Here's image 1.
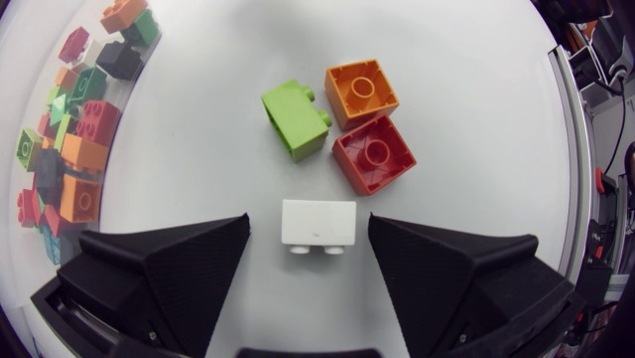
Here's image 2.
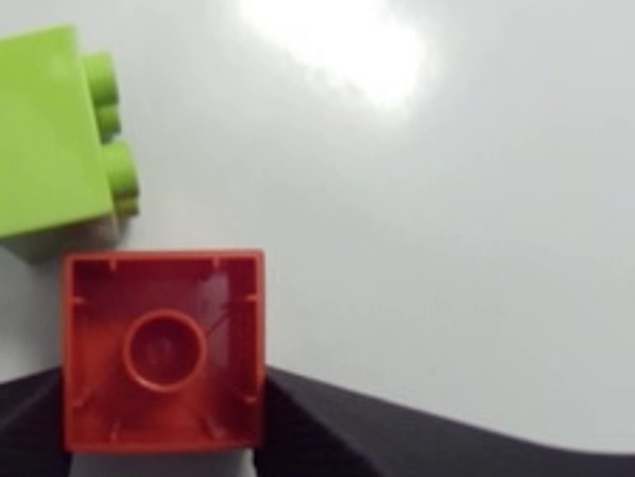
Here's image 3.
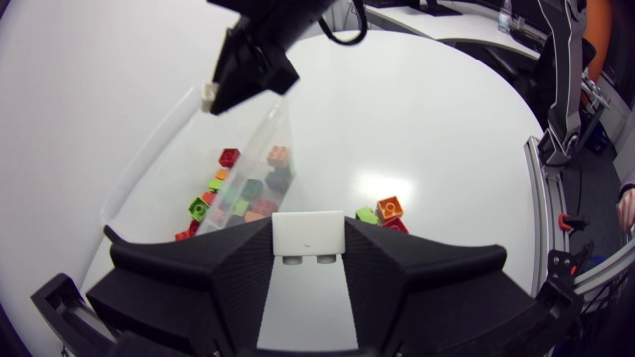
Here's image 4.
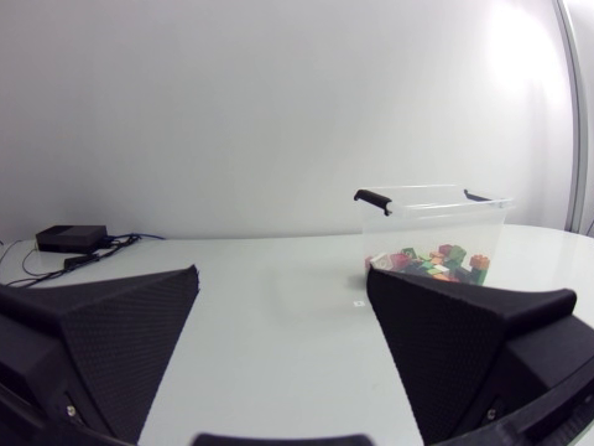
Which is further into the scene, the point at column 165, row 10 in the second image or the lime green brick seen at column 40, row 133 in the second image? The point at column 165, row 10 in the second image
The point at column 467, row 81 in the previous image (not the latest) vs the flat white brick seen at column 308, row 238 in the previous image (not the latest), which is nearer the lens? The flat white brick seen at column 308, row 238 in the previous image (not the latest)
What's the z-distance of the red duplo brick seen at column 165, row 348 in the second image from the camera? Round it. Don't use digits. Four inches
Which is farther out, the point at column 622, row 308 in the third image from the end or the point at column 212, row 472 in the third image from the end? The point at column 622, row 308 in the third image from the end
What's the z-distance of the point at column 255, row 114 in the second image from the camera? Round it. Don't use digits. Five inches
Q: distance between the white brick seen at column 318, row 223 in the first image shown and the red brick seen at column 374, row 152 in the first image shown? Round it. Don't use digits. Two inches
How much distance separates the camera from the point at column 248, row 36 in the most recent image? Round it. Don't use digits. Twenty-six inches
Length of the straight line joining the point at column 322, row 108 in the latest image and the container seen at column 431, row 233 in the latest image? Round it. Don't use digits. Twenty inches
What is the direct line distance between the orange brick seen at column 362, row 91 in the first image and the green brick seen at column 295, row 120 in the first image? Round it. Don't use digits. Two inches
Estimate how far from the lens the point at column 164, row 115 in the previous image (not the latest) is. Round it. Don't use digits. Twenty inches
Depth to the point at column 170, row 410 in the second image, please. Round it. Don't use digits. Four inches
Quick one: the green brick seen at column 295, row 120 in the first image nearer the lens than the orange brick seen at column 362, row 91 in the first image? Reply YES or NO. YES
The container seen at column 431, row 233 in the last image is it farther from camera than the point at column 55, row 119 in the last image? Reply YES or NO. NO
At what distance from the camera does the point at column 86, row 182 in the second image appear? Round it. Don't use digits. Three inches
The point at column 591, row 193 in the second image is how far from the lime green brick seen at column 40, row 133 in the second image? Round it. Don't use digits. Five inches
